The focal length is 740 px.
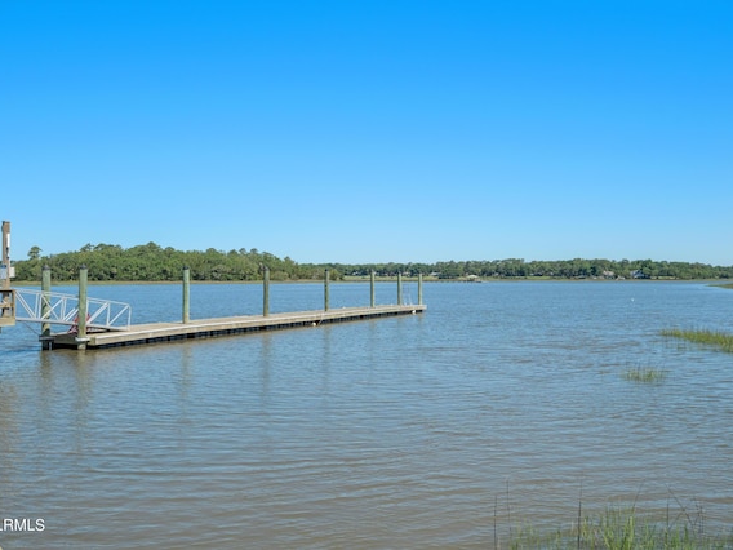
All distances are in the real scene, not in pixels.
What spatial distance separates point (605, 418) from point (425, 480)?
18.8ft

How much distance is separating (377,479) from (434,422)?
151 inches

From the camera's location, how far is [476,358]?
24.5 m

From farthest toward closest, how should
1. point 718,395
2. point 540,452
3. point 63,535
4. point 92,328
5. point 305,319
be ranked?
point 305,319 > point 92,328 > point 718,395 > point 540,452 > point 63,535

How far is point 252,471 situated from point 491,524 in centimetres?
343

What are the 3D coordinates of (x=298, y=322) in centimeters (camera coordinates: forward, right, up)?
(3717, -341, -237)

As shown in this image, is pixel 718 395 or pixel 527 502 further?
pixel 718 395

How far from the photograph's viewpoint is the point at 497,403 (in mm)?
15556

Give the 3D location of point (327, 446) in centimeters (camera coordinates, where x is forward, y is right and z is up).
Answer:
(1148, -61, -265)

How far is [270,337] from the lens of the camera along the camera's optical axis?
31.6 m

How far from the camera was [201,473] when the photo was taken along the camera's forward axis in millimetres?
9868

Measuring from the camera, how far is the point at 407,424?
13.3 metres

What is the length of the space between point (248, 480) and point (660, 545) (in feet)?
16.1

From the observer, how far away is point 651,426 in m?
13.4

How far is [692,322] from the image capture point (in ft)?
142

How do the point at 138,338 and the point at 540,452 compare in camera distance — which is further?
the point at 138,338

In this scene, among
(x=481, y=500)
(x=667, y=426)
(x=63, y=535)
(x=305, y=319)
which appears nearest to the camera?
(x=63, y=535)

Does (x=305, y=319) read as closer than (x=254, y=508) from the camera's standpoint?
No

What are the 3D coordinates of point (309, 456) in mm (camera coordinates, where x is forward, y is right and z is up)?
(10848, -843, -2660)

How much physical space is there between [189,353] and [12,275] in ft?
20.1

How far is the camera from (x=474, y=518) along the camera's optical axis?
8346 millimetres

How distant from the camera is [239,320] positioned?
33.0m

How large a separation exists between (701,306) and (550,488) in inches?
2356
